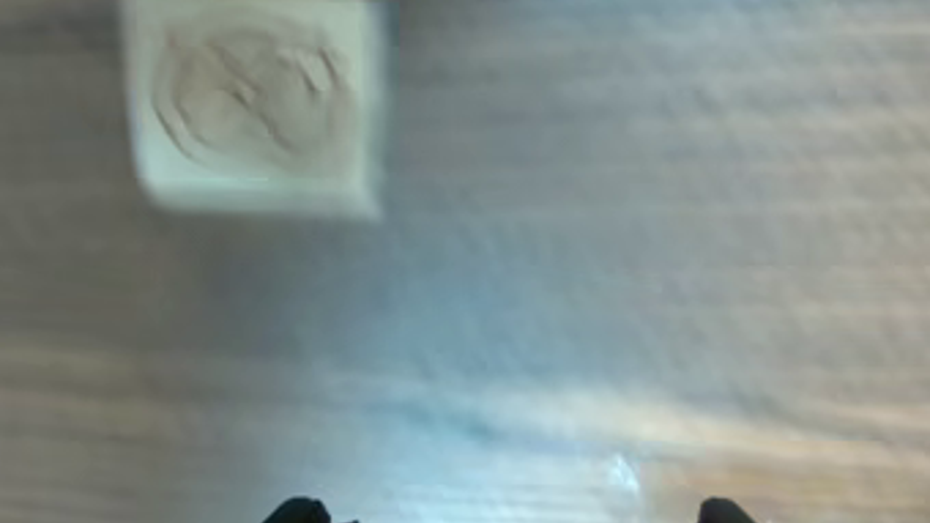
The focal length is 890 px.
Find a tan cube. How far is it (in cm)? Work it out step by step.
Pixel: (253, 26)
Endpoints: (127, 84), (384, 84)
Apparent size = 384 - 127 = 257 px
Physical size ≈ 3.1 cm
Depth = focal length · physical size / apparent size = 890 · 3.1 / 257 = 10.7 cm
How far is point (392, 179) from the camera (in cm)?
14.8
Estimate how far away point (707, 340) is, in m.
0.164
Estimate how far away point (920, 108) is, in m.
0.147
